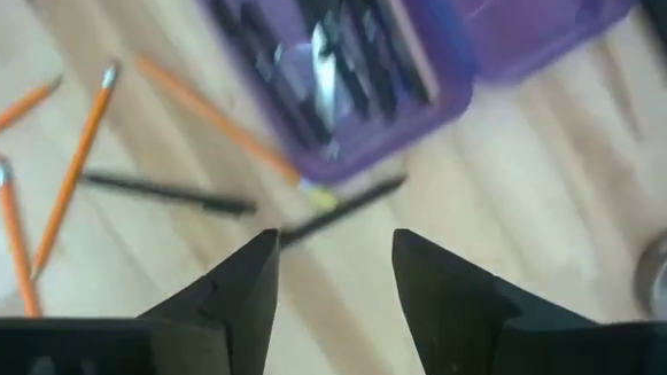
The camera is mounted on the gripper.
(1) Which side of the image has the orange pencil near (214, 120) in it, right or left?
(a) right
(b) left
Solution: b
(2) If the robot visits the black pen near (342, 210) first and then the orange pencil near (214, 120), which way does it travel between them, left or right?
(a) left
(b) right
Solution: a
